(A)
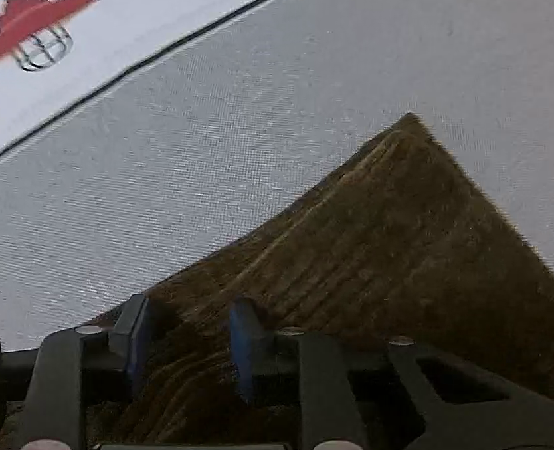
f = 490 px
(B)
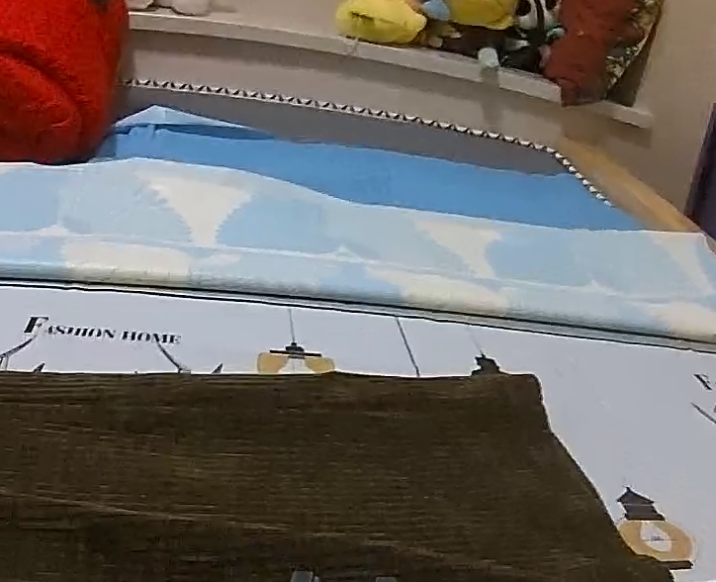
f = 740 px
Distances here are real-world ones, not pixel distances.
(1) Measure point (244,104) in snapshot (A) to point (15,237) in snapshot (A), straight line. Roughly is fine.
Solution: 11 centimeters
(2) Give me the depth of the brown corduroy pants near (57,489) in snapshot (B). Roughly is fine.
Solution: 37 centimeters
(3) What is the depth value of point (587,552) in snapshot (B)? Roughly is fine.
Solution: 41 centimeters
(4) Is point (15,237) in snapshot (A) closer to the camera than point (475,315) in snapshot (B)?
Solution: Yes
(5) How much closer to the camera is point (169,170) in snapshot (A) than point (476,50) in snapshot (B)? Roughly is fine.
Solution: 127 centimeters
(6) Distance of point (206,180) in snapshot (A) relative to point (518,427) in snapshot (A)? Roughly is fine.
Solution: 15 centimeters
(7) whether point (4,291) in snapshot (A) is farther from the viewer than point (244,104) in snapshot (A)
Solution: No
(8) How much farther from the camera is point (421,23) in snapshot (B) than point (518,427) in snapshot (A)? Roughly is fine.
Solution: 131 centimeters
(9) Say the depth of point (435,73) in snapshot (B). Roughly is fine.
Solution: 138 centimeters
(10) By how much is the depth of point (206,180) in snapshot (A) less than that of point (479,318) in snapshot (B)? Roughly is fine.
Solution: 51 centimeters
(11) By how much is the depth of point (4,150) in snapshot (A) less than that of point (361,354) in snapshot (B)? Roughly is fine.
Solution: 40 centimeters
